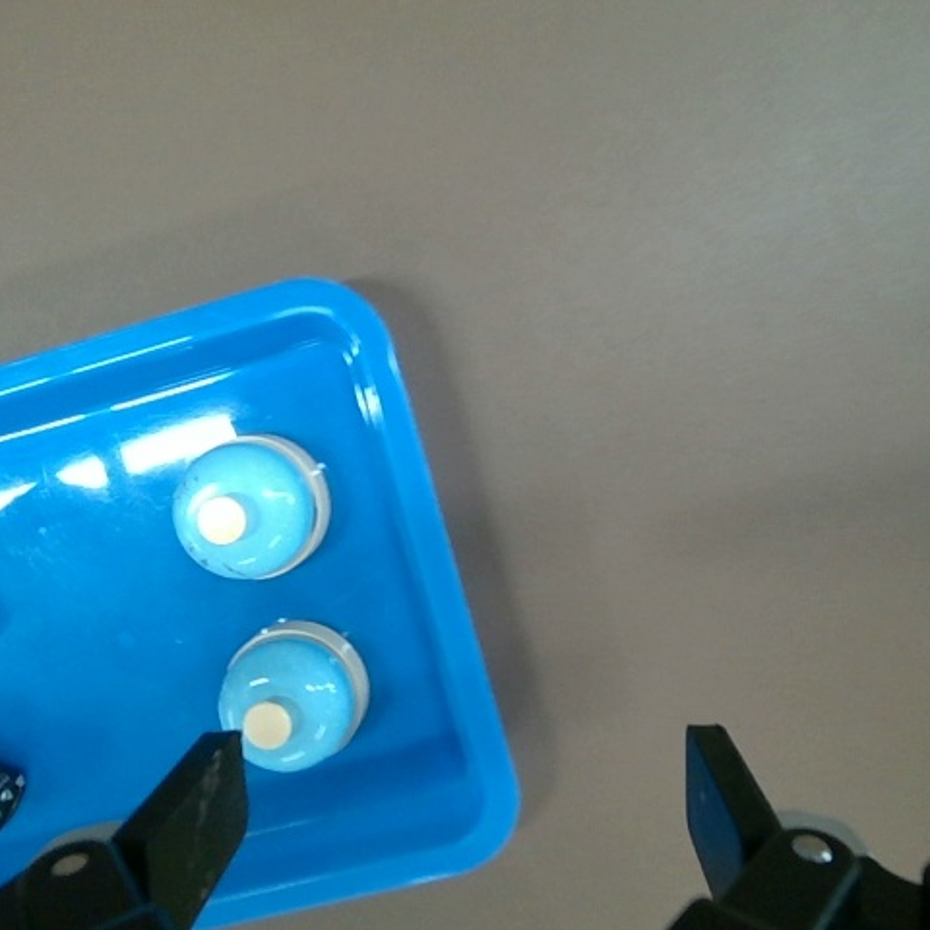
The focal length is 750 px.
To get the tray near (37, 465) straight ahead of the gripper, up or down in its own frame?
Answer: Up.
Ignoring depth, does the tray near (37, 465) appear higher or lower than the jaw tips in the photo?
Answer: Higher.
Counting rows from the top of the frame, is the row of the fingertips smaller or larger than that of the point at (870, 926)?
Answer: Smaller.
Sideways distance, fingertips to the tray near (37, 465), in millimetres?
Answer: Left by 207 millimetres.
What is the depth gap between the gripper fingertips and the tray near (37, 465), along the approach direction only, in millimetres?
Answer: 187 millimetres.
